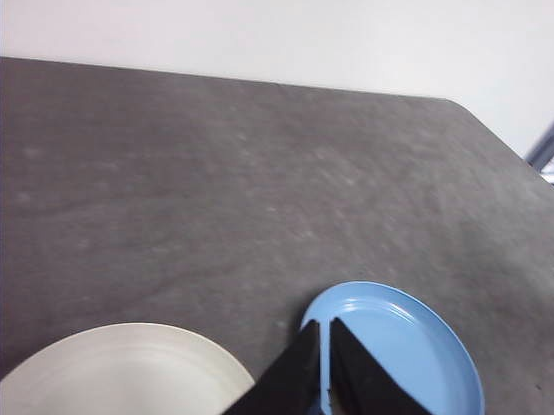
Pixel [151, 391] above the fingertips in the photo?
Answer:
No.
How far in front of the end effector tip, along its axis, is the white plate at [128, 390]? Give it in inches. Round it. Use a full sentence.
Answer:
Along where the gripper points, the separation between its tips and the white plate at [128, 390] is 7 in.
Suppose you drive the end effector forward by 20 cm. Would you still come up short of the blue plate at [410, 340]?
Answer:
yes
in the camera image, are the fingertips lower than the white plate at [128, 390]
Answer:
No.
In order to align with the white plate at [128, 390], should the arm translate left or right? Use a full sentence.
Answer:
With the gripper as reference, the white plate at [128, 390] sits to the left.
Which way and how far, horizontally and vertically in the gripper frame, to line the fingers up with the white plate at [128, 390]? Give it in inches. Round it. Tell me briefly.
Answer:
You'd move 6 in left and 7 in down.
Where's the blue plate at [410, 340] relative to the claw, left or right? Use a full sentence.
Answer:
To grasp the blue plate at [410, 340], the jaws have to slide right.
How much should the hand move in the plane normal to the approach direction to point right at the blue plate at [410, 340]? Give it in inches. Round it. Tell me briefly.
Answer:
Shift 4 in right and 9 in down.
